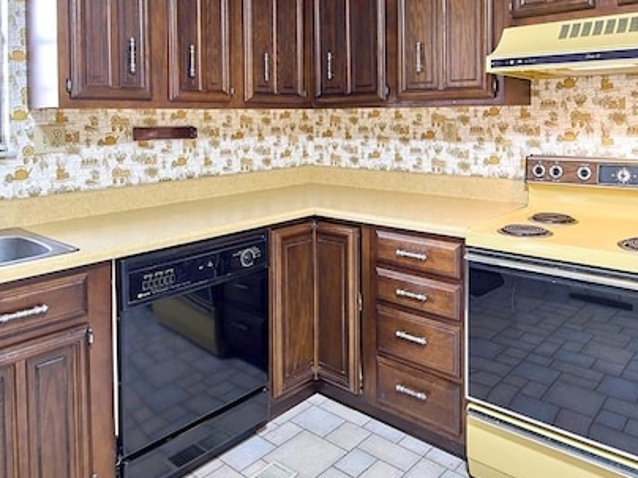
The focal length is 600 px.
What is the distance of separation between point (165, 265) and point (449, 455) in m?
1.37

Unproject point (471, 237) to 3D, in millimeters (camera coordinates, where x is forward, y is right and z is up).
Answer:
(2166, 562, 6)

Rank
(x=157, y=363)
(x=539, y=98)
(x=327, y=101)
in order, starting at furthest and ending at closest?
(x=327, y=101) > (x=539, y=98) > (x=157, y=363)

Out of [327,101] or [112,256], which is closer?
[112,256]

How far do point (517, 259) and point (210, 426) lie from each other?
1.36 meters

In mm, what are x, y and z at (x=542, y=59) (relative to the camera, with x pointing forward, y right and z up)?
(2112, 815, 656)

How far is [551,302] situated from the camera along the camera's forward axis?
1.96 metres

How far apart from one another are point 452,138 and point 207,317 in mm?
1513

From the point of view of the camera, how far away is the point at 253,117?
11.0ft

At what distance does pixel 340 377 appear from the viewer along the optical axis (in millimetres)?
2799

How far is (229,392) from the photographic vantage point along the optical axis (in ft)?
8.15

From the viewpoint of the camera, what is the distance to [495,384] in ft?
7.08

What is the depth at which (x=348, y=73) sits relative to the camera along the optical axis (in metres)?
3.07

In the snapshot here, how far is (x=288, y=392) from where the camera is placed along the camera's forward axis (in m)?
2.80

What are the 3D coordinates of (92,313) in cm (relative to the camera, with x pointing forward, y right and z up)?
(202, -73, -24)

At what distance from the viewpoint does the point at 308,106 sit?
325 cm

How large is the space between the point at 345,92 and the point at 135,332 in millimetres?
1645

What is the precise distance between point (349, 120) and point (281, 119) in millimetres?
398

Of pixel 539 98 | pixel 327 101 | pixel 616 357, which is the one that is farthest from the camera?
pixel 327 101

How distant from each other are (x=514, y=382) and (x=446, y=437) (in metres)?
0.48

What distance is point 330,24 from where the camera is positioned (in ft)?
10.2

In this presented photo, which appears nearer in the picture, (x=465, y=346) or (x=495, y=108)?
(x=465, y=346)

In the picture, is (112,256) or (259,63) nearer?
(112,256)
